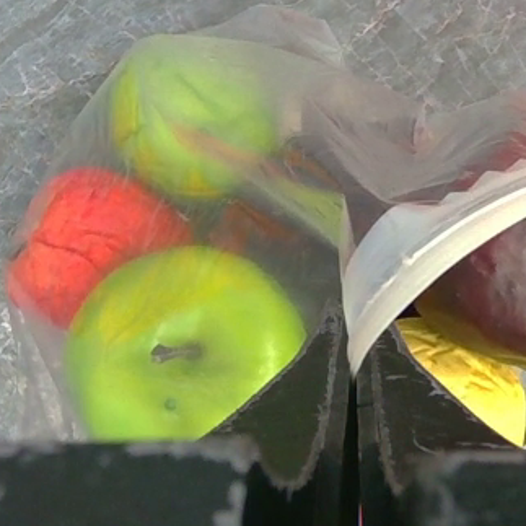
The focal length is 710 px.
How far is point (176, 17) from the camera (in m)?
0.327
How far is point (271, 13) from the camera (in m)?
0.338
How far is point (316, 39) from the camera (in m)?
0.343
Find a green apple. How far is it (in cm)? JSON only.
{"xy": [188, 331], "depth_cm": 22.3}
